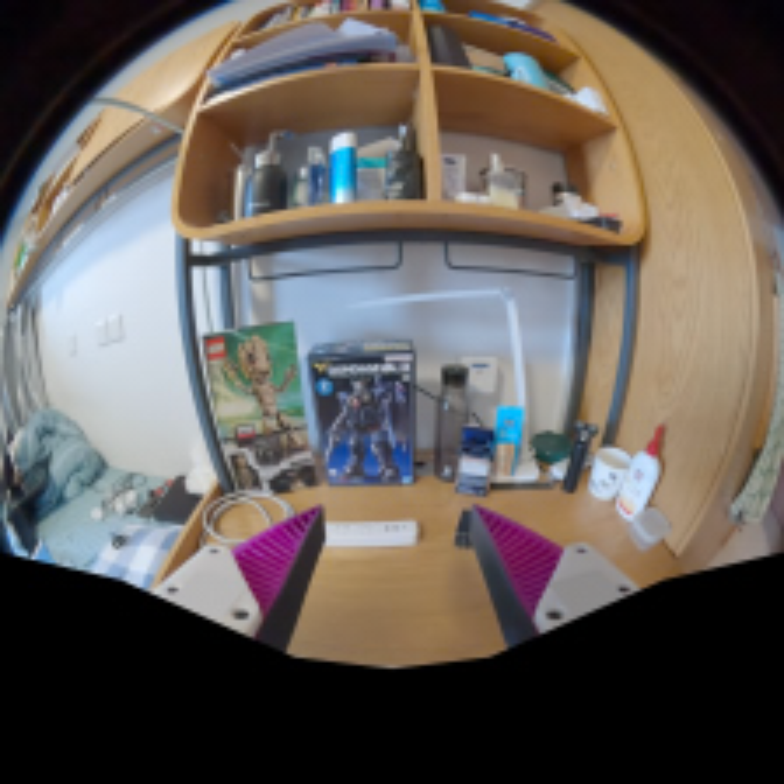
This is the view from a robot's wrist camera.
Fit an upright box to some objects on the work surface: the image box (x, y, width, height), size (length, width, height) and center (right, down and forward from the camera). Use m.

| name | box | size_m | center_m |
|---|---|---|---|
| white power strip | [326, 522, 94, 24] | [0.163, 0.040, 0.029] | [-0.036, 0.255, 0.500] |

